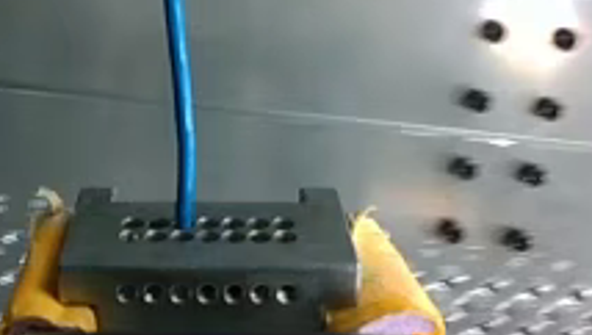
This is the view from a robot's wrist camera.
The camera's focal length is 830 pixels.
As far as I can tell, the spot at (159, 117) is 36.3 centimeters from the camera.
The estimated depth of the spot at (438, 228) from the camera is 38.9 centimeters.
Between the spot at (438, 245) and the spot at (491, 206), the distance is 2.9 centimeters.
Subtracting the depth of the spot at (222, 292) from that of the spot at (438, 245) gives 26.5 centimeters.
